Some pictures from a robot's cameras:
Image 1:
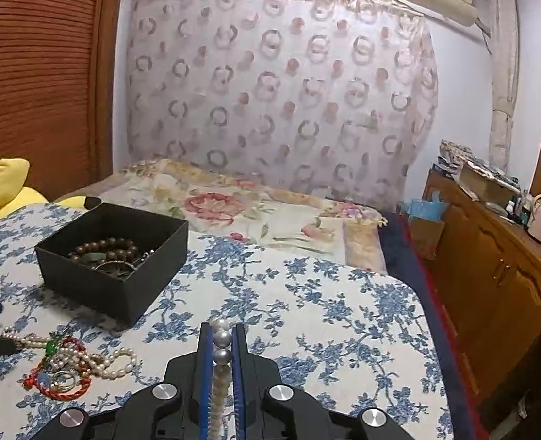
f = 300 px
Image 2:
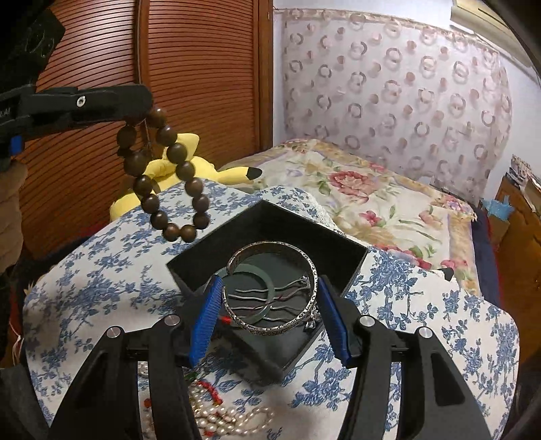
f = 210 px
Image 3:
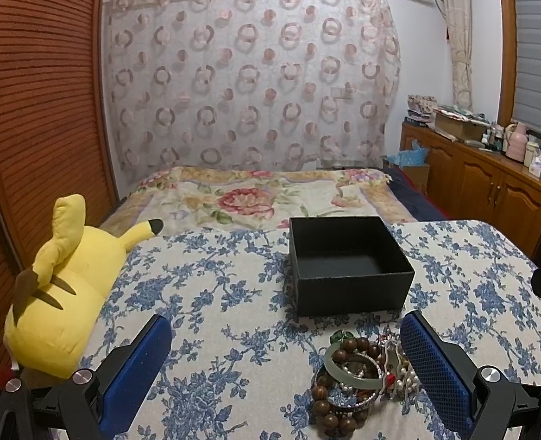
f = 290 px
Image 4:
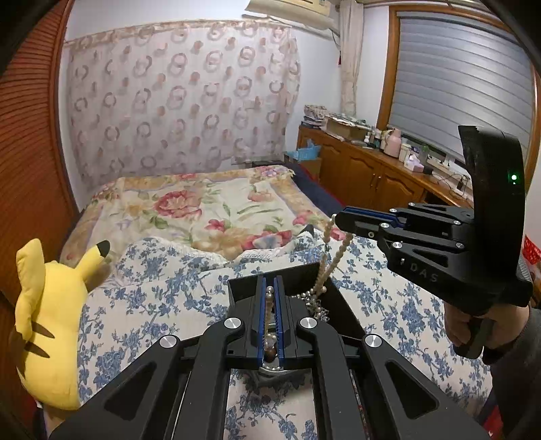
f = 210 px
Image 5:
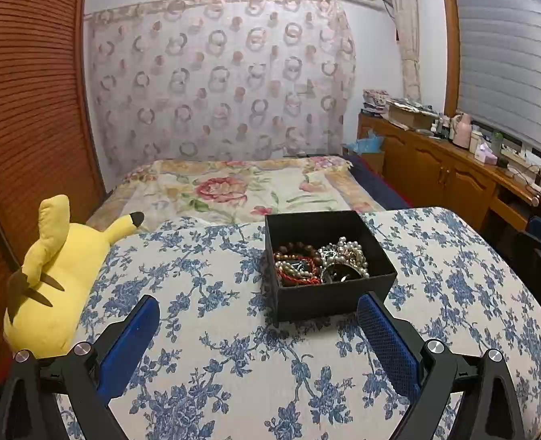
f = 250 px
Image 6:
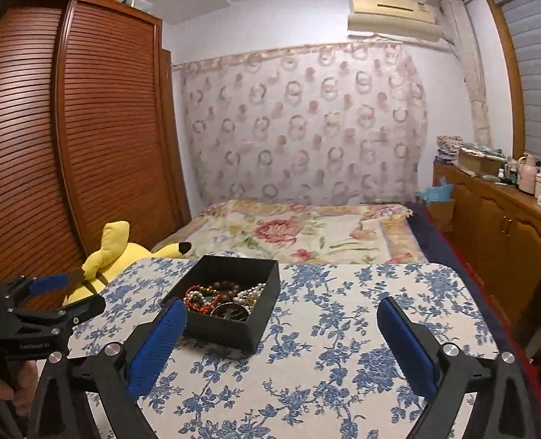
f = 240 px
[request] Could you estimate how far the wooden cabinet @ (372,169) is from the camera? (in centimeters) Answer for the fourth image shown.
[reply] approximately 142 cm
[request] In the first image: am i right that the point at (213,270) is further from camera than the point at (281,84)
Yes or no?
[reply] no
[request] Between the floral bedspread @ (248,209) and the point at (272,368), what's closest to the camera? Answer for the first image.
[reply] the point at (272,368)
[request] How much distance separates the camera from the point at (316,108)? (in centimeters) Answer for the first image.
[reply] approximately 202 cm
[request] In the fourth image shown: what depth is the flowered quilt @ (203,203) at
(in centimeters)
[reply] approximately 103 cm
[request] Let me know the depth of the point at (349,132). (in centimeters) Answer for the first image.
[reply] approximately 205 cm
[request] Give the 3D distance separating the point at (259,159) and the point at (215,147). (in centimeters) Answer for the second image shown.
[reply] approximately 25 cm
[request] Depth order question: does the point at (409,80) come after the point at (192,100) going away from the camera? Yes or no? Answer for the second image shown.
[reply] yes
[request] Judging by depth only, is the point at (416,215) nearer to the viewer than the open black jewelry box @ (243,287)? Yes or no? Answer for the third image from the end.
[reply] yes
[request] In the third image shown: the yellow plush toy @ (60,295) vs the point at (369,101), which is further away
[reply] the point at (369,101)
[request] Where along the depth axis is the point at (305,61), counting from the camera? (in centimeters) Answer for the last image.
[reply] approximately 178 cm
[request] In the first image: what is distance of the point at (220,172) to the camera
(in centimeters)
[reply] approximately 227 cm
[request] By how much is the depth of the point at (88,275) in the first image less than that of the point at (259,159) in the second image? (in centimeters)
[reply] 86 cm
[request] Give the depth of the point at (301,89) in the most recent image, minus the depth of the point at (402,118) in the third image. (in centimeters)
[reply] -30 cm
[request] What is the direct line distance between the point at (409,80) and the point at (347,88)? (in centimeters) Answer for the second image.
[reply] approximately 61 cm
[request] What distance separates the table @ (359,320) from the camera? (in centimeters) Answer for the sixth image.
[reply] approximately 28 cm
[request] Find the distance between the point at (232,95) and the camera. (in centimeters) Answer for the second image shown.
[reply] approximately 96 cm
